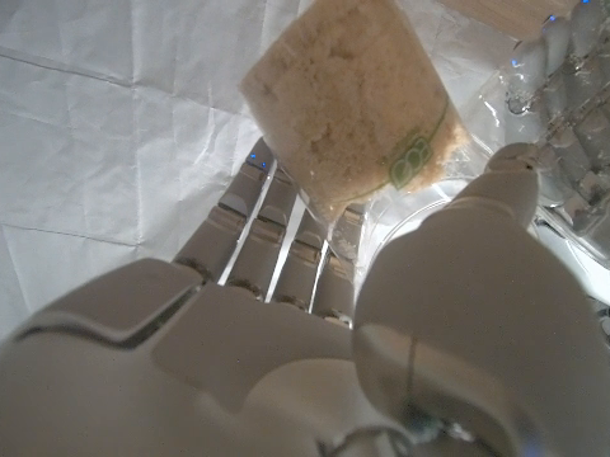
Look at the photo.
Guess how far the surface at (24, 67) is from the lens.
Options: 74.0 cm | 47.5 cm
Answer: 47.5 cm
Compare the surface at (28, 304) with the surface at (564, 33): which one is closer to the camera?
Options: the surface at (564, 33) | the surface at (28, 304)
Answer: the surface at (564, 33)
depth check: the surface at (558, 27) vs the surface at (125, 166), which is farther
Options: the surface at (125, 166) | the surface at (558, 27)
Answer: the surface at (125, 166)
